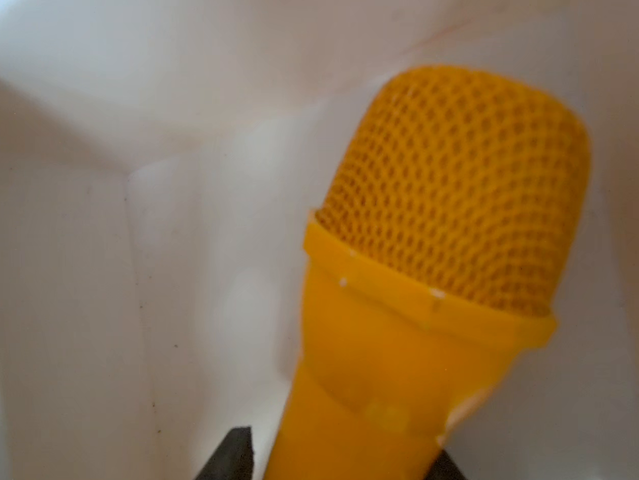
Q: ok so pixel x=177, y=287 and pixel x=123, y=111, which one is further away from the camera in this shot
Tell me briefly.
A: That would be pixel x=177, y=287.
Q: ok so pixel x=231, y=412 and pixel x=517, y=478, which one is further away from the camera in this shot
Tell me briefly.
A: That would be pixel x=231, y=412.
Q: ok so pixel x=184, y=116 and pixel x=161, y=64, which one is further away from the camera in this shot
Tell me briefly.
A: That would be pixel x=184, y=116.
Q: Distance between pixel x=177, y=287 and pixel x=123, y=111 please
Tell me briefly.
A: Around 6.4 cm, point to point.
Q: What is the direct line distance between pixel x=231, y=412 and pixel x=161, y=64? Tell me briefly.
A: My estimate is 10.7 cm.
